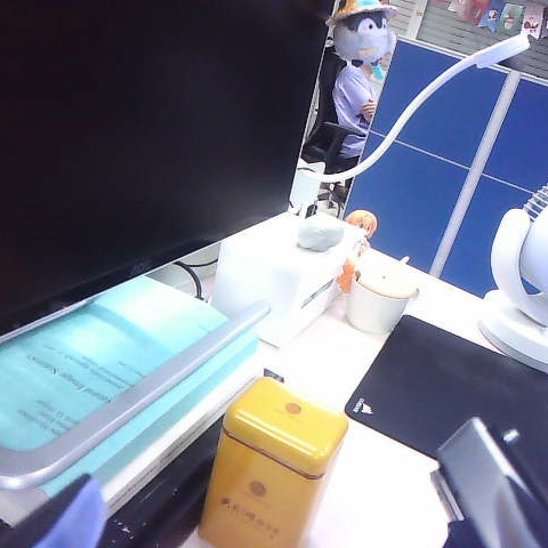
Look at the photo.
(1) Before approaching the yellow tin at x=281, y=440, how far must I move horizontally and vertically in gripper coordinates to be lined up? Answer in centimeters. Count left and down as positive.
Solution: (3.8, 20.0)
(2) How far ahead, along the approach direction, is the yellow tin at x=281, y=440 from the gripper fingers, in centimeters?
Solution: 20.0
